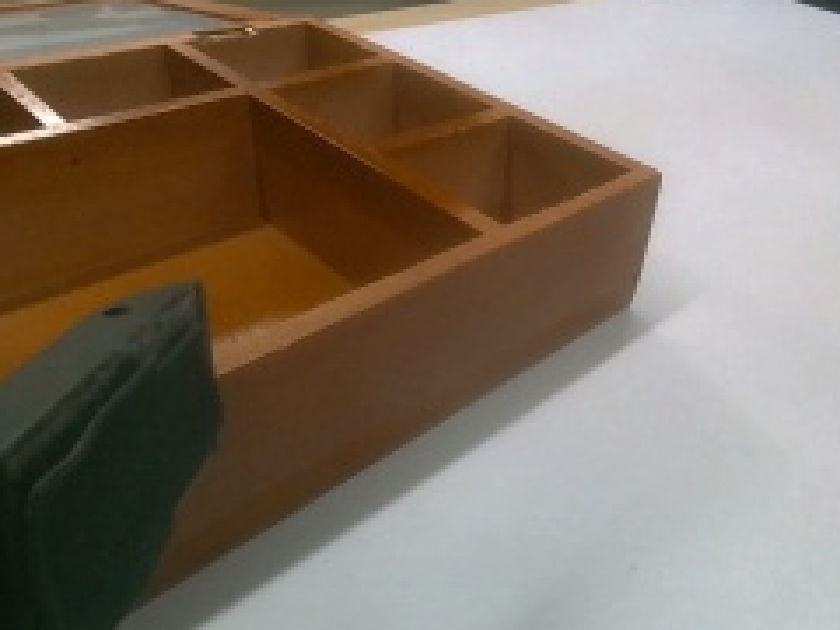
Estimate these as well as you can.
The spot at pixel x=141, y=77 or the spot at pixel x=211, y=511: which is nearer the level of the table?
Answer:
The spot at pixel x=211, y=511.
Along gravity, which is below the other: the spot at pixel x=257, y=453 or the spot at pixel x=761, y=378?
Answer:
The spot at pixel x=761, y=378.
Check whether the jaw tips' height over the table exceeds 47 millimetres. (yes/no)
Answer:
Yes.
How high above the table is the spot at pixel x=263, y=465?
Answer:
22 millimetres.
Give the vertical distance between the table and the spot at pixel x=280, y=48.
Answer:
40 millimetres.
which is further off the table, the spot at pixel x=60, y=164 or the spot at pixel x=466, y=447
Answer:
The spot at pixel x=60, y=164.
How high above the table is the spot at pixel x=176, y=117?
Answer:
48 millimetres.
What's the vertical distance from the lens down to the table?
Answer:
155 millimetres.
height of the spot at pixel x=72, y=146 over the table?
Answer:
47 millimetres.
